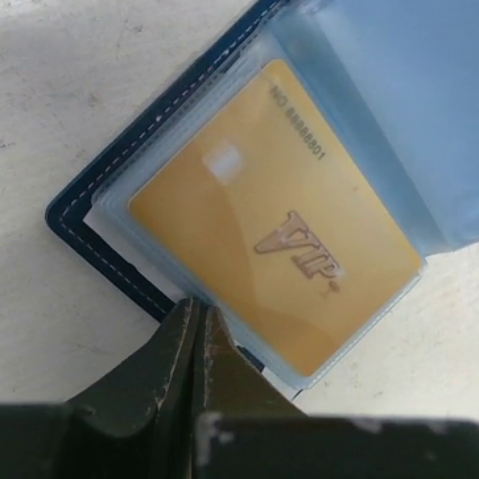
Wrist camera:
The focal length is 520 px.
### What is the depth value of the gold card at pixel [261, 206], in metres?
0.140

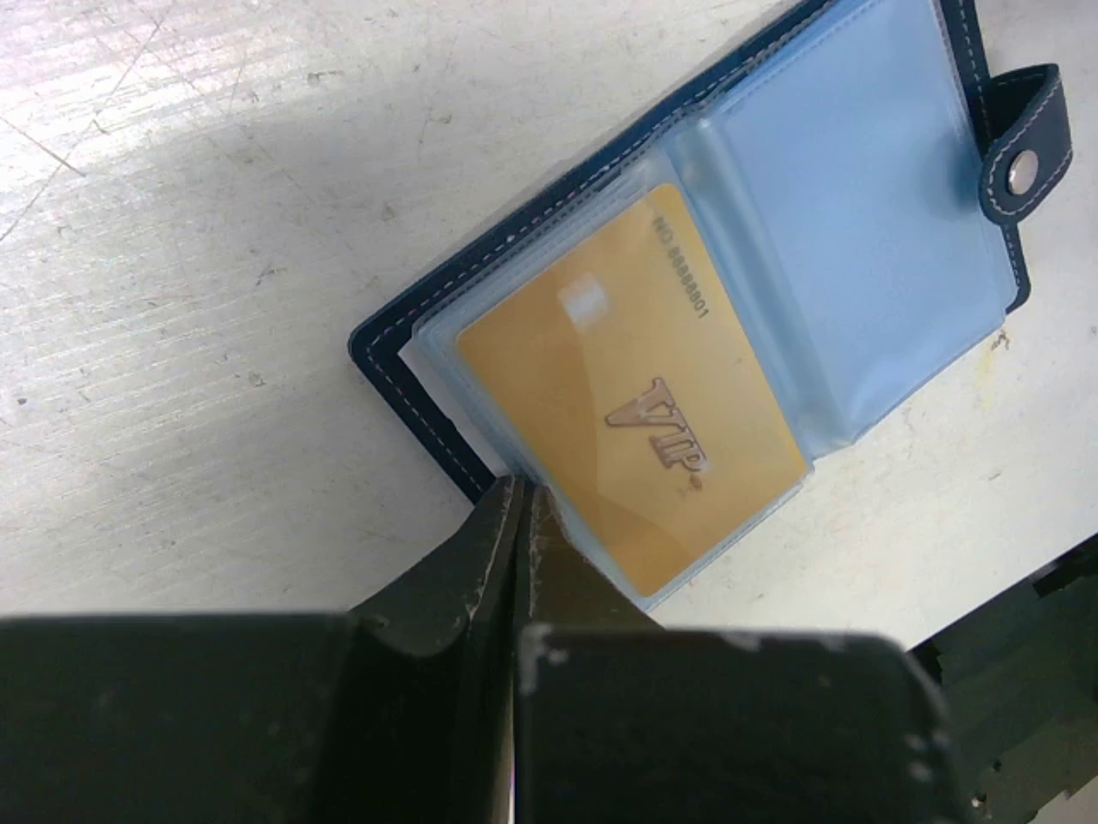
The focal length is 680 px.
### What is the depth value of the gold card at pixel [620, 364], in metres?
0.143

